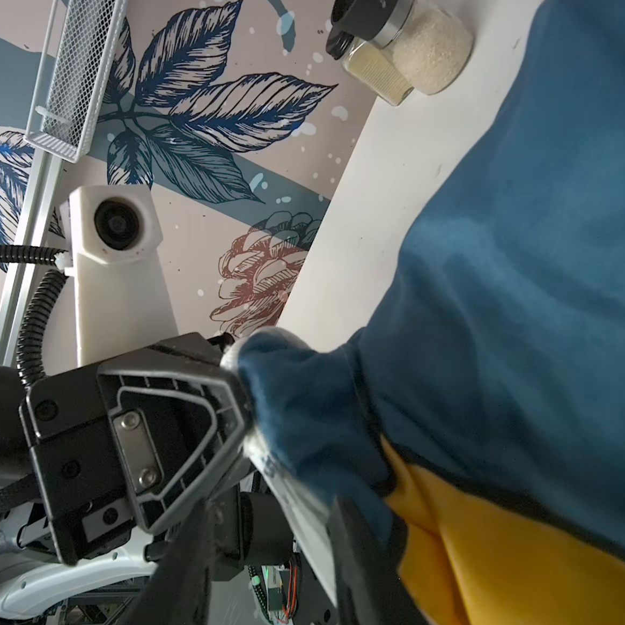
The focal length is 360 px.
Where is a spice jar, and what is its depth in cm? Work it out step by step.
Pixel: (359, 54)
Opposite edges: (329, 35), (408, 94)
Apparent size = √((408 - 329)² + (94 - 35)²) = 99 px
True size ≈ 10.9 cm
Distance = focal length · true size / apparent size = 360 · 10.9 / 99 = 39.6 cm
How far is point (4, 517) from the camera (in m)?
0.259
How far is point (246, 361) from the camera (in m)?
0.104
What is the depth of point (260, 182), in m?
0.570
